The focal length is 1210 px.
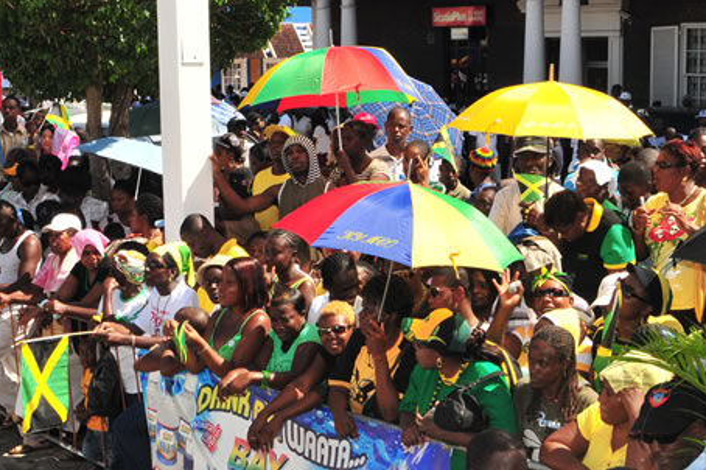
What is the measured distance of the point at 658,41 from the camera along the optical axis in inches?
938

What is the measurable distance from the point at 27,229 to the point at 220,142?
1.78 meters

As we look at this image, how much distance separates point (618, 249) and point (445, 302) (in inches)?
90.3

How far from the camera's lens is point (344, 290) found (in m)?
6.54

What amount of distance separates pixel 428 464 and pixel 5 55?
6722mm

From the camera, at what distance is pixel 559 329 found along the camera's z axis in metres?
5.29

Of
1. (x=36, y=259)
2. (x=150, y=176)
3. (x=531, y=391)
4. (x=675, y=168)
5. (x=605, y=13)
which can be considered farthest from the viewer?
(x=605, y=13)

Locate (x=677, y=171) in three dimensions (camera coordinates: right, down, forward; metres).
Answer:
(2.02, -0.39, 7.47)

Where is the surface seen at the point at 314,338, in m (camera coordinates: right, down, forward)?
(-0.20, 0.53, 6.25)

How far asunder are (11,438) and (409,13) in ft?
69.0

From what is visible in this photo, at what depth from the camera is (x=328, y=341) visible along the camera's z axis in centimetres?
600

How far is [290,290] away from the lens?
651 cm

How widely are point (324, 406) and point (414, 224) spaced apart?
1.03 m

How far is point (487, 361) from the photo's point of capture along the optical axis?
543 centimetres

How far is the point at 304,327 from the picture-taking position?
20.9ft

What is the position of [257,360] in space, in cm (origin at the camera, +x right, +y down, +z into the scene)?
(-51, 67, 649)

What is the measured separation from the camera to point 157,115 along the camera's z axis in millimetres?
13571

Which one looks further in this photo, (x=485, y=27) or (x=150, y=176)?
(x=485, y=27)

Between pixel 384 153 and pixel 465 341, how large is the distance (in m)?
4.64

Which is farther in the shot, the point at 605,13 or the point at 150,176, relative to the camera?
the point at 605,13

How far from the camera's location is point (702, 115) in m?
16.2

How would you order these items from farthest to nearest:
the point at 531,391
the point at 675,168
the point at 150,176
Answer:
the point at 150,176 > the point at 675,168 > the point at 531,391
